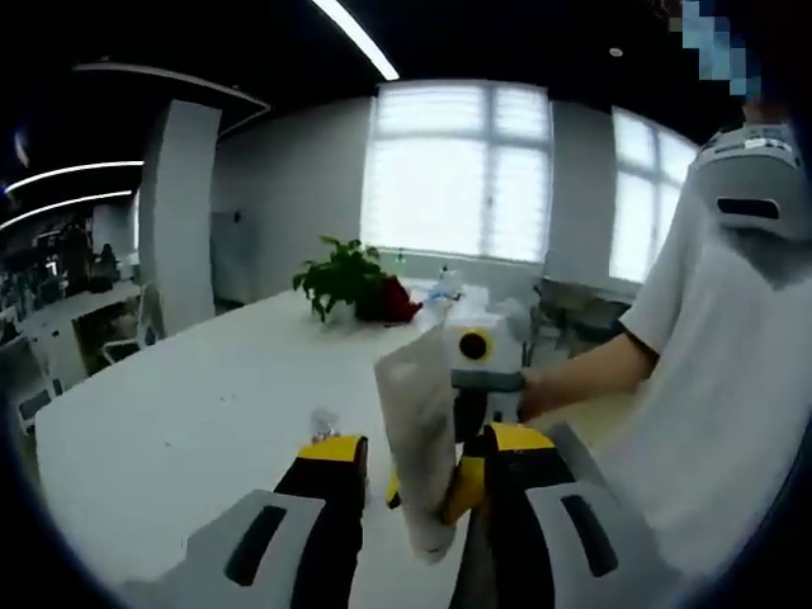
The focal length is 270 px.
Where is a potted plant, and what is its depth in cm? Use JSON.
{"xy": [353, 279], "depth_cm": 101.2}
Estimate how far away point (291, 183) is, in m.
2.618
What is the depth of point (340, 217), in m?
2.594
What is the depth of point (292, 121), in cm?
243.8
